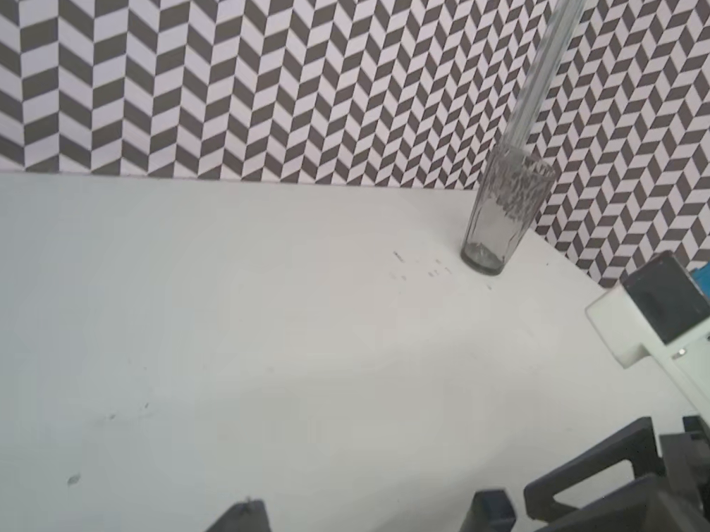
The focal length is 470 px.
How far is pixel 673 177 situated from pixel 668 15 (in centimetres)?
21.2

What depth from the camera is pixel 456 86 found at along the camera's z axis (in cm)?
69.1

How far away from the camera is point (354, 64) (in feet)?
1.95

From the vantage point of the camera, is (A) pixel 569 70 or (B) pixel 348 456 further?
(A) pixel 569 70

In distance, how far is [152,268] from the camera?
17.26 inches

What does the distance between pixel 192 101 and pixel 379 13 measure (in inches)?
9.50

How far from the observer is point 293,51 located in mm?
553

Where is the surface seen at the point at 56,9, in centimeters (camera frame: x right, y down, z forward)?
(-25.1, -20.9, 44.8)

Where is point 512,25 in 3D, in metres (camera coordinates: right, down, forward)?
(0.243, -0.345, 0.675)

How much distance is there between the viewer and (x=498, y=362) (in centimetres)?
45.9

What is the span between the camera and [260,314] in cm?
42.4

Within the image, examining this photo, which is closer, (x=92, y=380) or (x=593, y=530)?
(x=593, y=530)

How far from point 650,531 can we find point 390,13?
1.978 feet

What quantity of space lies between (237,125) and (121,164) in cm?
12.5

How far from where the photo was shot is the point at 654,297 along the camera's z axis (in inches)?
7.25

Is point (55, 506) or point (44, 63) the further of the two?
point (44, 63)

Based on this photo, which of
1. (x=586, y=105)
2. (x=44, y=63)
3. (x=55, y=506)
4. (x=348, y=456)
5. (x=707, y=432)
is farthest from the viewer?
(x=586, y=105)

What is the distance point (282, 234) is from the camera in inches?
21.20

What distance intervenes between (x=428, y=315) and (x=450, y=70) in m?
0.37

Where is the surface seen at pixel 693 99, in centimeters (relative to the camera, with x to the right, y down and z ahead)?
(46.0, -21.3, 56.5)

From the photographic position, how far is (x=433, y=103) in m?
0.69

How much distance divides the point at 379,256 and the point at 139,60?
30.5 cm

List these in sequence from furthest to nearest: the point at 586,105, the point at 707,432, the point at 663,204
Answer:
the point at 586,105 > the point at 663,204 > the point at 707,432
